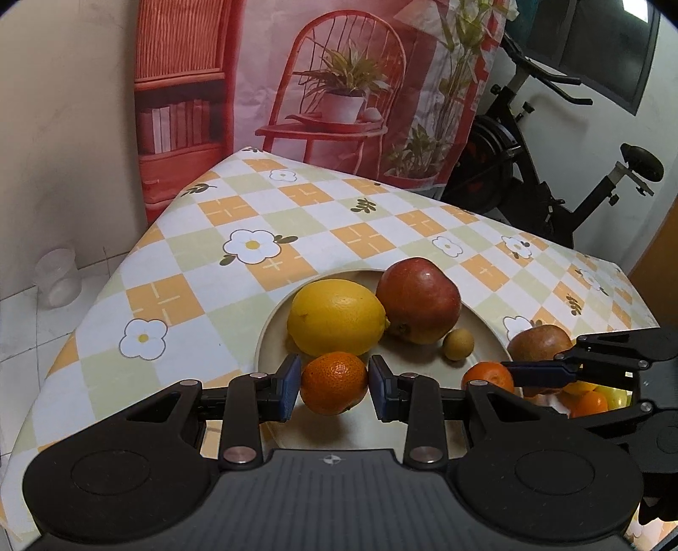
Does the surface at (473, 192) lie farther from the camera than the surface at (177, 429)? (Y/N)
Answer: Y
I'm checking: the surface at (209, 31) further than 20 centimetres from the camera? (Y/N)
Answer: Y
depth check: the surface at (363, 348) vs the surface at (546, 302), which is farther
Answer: The surface at (546, 302) is more distant.
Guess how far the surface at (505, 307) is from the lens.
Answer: That's 31.5 centimetres.
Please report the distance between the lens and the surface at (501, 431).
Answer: Roughly 6.1 centimetres from the viewpoint.
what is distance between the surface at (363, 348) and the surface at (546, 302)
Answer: Best guess: 29.2 centimetres.
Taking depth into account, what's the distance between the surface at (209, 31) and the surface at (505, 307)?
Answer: Somewhere around 68.1 centimetres.
